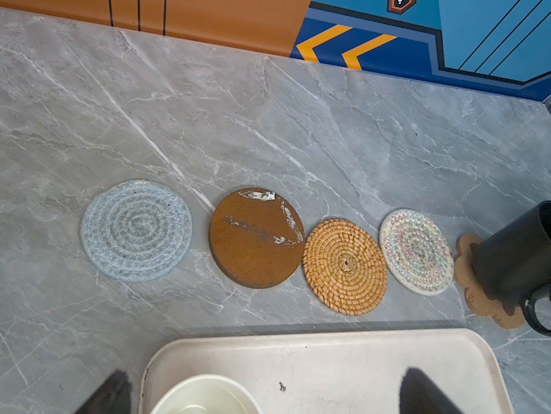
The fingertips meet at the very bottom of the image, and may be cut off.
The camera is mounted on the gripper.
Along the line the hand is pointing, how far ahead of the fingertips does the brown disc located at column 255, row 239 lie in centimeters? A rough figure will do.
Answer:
roughly 27 cm
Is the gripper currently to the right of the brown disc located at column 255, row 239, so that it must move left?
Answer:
yes
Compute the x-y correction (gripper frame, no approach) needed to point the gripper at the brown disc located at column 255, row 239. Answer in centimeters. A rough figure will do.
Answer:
left by 1 cm / down by 14 cm
